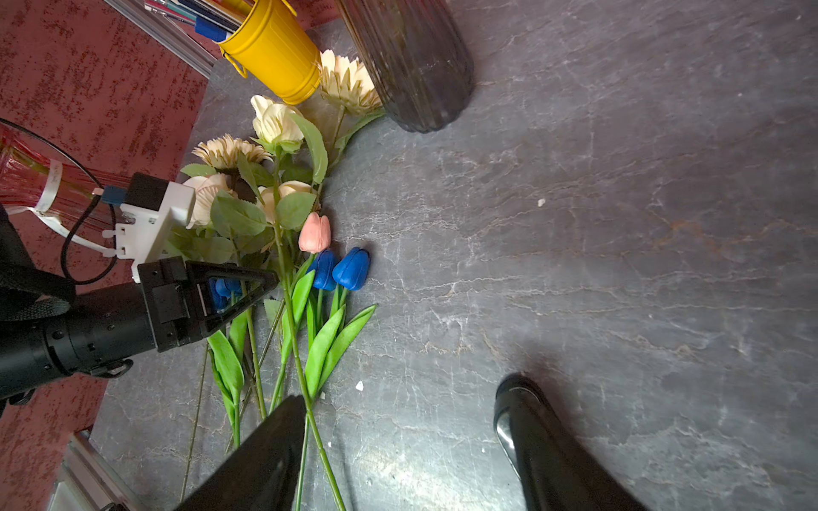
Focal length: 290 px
[INFO] fingertips to the blue tulip near (350, 272): 21.1 cm
[INFO] left or right the pink tulip near (313, 240): left
[INFO] gripper advance to level with the pink tulip near (313, 240): 23.7 cm
